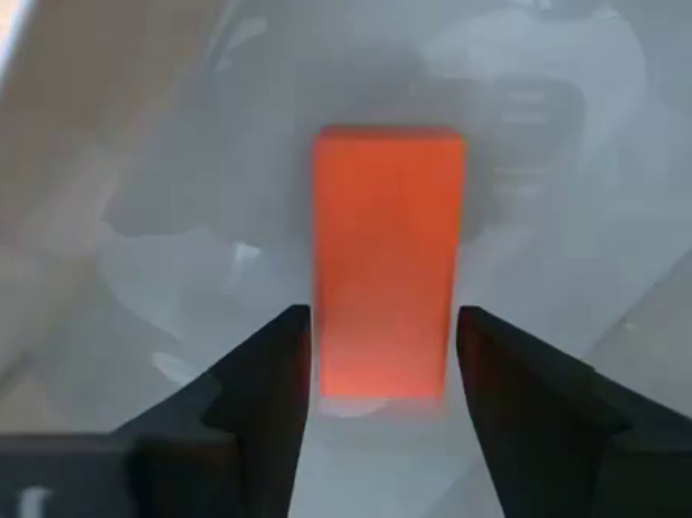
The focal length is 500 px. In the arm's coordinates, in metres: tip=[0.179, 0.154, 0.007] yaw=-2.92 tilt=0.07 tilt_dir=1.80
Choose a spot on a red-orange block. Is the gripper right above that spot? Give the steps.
Red-orange block: pixel (388, 255)
Spot straight below the gripper: (391, 321)
Gap right in the image: about -0.003 m
Gap up in the image: about 0.019 m
Image right, in the arm's axes = (cos(yaw), sin(yaw)) = (cos(-2.92), sin(-2.92)) = (-0.976, -0.220)
Image up, in the arm's axes = (-sin(yaw), cos(yaw)) = (0.220, -0.976)
Move = gap right * image right + gap up * image up = -0.003 * (-0.976, -0.220) + 0.019 * (0.220, -0.976) = (0.007, -0.018) m
Goal = tip + move = (0.179, 0.154) + (0.007, -0.018) = (0.186, 0.136) m
Distance to move = sqrt(0.007^2 + (-0.018)^2) = 0.019 m
Lined up (within 0.02 m)? 0.019 < 0.02, so yes
